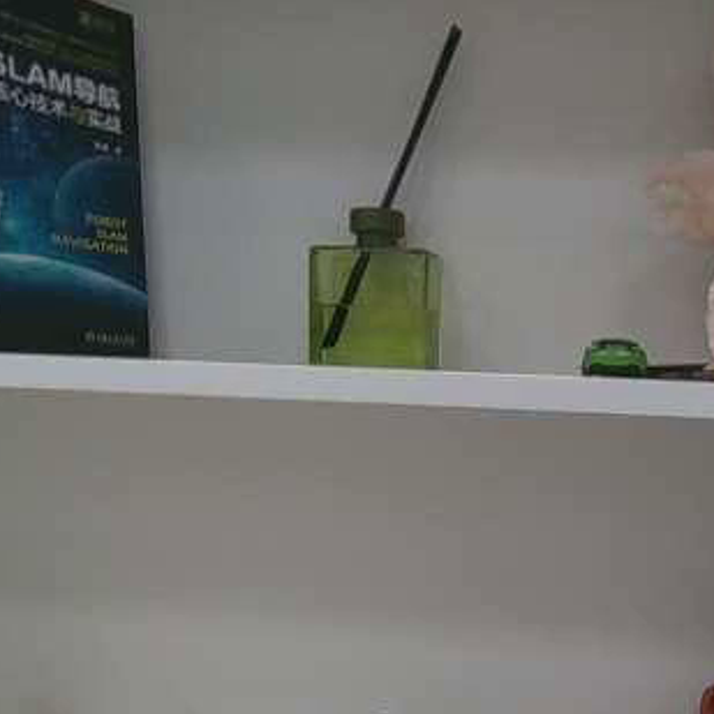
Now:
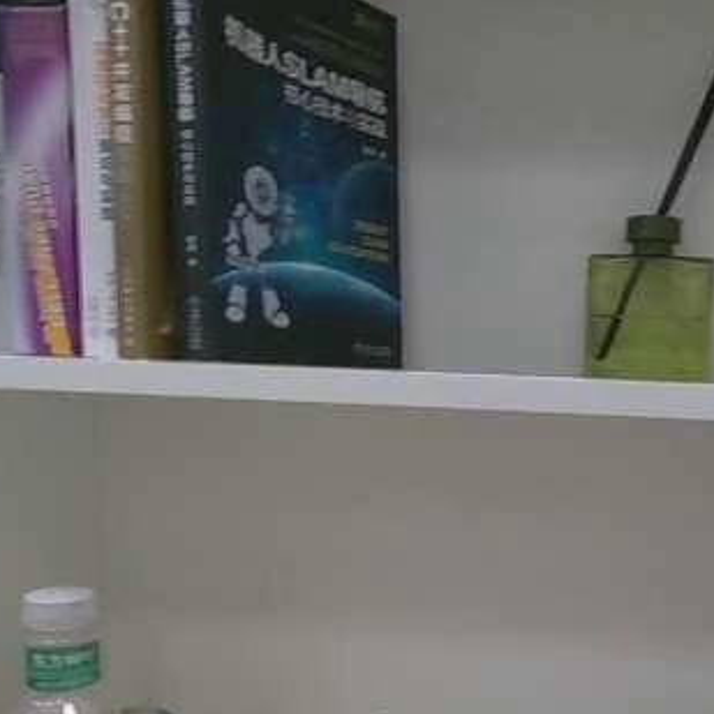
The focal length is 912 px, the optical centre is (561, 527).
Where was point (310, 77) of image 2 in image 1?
[22, 73]
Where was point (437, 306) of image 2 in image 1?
[185, 296]
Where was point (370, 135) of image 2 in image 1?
[102, 131]
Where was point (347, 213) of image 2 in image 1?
[75, 207]
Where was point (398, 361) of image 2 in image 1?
[145, 350]
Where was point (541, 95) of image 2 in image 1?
[275, 92]
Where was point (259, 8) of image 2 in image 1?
out of view
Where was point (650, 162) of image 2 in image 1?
[380, 157]
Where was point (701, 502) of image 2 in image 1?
[441, 487]
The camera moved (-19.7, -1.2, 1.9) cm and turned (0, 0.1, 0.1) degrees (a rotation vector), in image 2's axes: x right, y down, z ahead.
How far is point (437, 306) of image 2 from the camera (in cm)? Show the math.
Match in image 1: (185, 296)
Lens distortion: small
Without the rotation = (185, 296) rotated by (0, -0.1, -0.1) degrees = (183, 296)
Parallax in x = 183 − 437 = -254 px
Pixels from centre = 183 − 561 = -378 px
Depth = (focal length × move right − pixels from centre × move ahead) / parallax = (912 × (-19.7) − (-378) × 1.9) / (-254) = (-17966.4 − (-718.2)) / (-254) = -17248.2 / (-254) = 67.9 cm
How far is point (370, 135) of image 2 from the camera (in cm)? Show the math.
Match in image 1: (102, 131)
Lens distortion: small
Without the rotation = (102, 131) rotated by (0, -0.1, -0.1) degrees = (99, 131)
Parallax in x = 99 − 370 = -271 px
Pixels from centre = 99 − 561 = -462 px
Depth = (focal length × move right − pixels from centre × move ahead) / parallax = (912 × (-19.7) − (-462) × 1.9) / (-271) = (-17966.4 − (-877.8)) / (-271) = -17088.6 / (-271) = 63.1 cm
